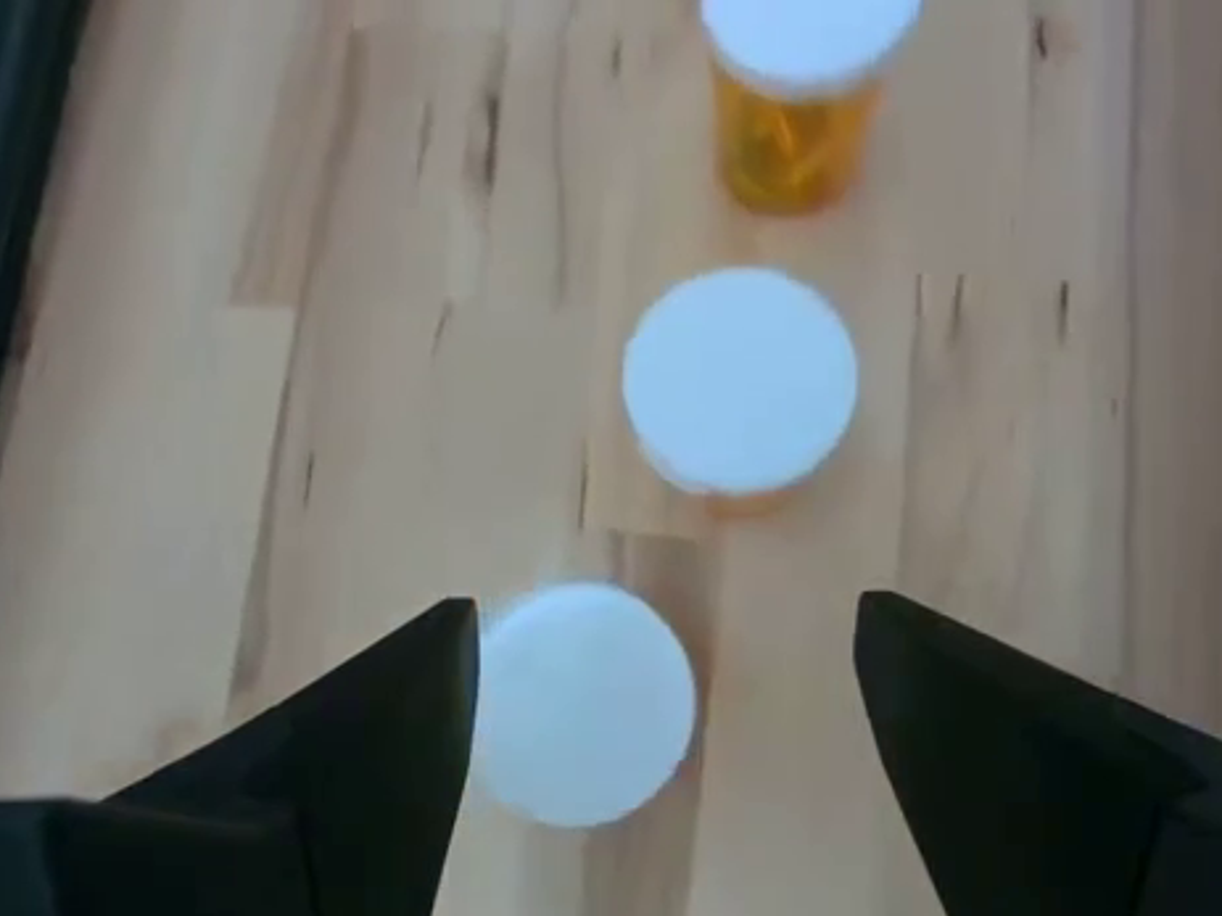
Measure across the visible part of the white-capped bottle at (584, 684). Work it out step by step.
True size ~ 4.4 cm
Endpoints: (584, 582), (584, 827)
Apparent size = 827 - 582 = 245 px
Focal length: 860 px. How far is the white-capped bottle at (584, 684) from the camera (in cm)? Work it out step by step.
Distance from the camera = focal length * true size / apparent size = 860 * 4.4 / 245 = 15.4 cm
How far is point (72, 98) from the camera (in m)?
0.278
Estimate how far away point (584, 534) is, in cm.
22.9
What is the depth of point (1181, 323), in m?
0.217
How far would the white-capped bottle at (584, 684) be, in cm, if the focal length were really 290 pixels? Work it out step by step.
Distance from the camera = focal length * true size / apparent size = 290 * 4.4 / 245 = 5.2 cm
